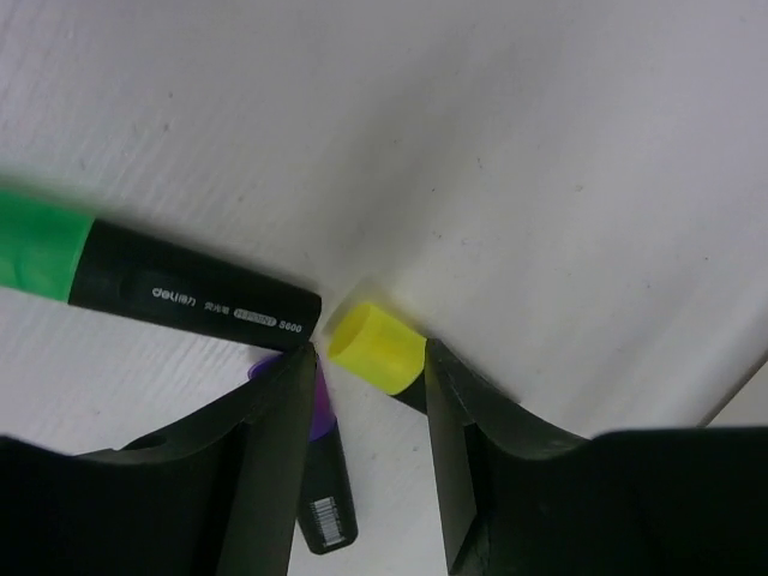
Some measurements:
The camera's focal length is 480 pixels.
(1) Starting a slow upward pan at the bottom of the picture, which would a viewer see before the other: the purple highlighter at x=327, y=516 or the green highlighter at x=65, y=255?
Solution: the purple highlighter
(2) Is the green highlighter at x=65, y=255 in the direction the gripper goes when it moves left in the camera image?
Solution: yes
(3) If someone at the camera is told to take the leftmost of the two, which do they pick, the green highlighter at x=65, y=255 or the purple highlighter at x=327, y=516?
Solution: the green highlighter
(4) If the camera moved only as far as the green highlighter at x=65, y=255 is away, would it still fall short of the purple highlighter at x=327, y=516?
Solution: yes
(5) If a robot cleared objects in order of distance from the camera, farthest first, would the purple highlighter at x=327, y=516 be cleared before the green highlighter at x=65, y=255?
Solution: yes
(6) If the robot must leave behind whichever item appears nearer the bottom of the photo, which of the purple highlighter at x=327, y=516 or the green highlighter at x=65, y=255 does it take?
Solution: the green highlighter
